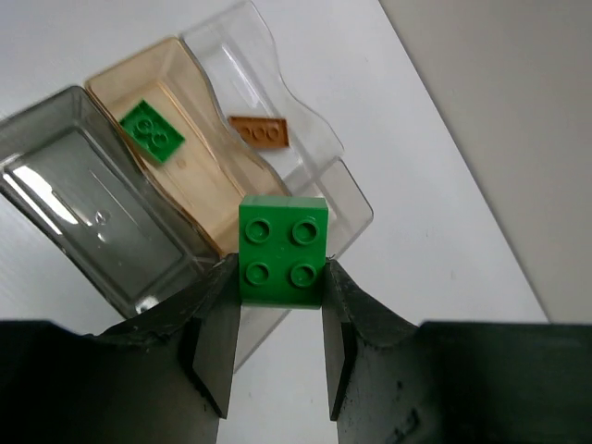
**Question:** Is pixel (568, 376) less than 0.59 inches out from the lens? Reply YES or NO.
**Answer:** NO.

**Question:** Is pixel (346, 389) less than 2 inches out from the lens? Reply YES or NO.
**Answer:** NO.

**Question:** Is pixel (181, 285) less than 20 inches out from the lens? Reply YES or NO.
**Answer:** YES.

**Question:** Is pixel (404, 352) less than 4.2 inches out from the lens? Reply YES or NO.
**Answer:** YES.

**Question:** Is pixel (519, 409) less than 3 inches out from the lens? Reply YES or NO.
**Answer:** YES.

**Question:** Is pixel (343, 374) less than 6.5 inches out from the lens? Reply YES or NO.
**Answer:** YES.

